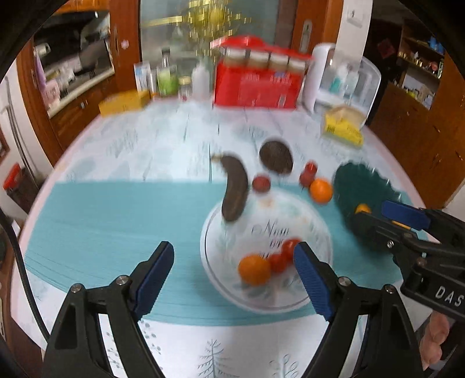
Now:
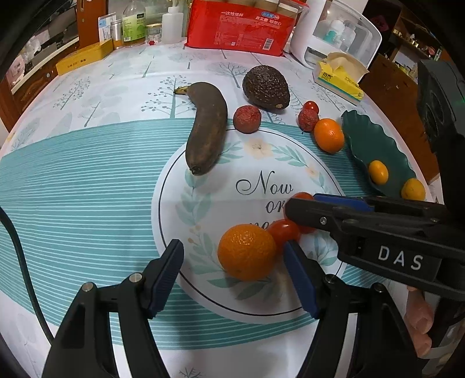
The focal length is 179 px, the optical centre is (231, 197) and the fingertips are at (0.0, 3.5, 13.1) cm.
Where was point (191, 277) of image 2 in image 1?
[223, 282]
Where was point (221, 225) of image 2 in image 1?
[241, 253]
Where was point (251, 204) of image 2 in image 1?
[260, 241]
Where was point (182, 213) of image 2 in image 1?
[219, 245]
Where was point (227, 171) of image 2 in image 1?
[246, 220]
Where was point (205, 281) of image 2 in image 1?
[230, 285]
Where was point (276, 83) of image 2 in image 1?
[282, 155]
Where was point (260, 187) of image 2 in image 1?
[267, 231]
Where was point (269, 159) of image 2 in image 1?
[275, 211]
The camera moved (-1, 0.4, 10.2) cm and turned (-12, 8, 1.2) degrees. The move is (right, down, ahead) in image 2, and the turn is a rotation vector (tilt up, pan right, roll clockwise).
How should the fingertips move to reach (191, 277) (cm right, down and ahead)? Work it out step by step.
Same point in image 1: (223, 282)
Lens distortion: too large to triangulate
Depth ~ 11.9 cm
Right of the camera ~ -2.9 cm
Down from the camera ~ 5.8 cm
Offset = (right, down, depth) - fingertips = (-2.9, 5.8, 11.9) - (0.0, 3.5, 13.1) = (-2.9, 2.3, -1.2) cm
Would the fingertips close on that exact spot? no
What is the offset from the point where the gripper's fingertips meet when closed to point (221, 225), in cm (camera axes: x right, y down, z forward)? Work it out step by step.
Same point in image 1: (241, 253)
Lens distortion: too large to triangulate
Depth ~ 14.2 cm
Right of the camera = (x - centre x) * depth / focal length = (221 - 231) * 14.2 / 179 = -0.8 cm
Down from the camera = (y - centre y) * depth / focal length = (225 - 197) * 14.2 / 179 = 2.2 cm
Offset = (right, down, depth) - fingertips = (-0.8, 2.2, 14.2) - (0.0, 3.5, 13.1) = (-0.8, -1.3, 1.1) cm
Would the fingertips close on that exact spot? maybe
